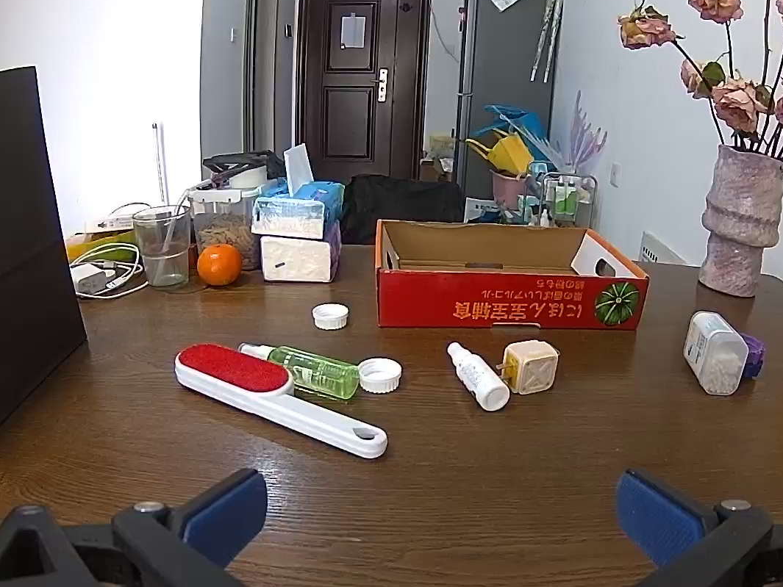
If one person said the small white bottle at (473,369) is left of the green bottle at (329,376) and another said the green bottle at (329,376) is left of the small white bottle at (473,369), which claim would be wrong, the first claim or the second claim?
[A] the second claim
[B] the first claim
B
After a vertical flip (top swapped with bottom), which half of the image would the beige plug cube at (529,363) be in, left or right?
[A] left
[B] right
B
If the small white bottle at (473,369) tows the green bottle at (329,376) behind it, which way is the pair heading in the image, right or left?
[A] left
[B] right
B
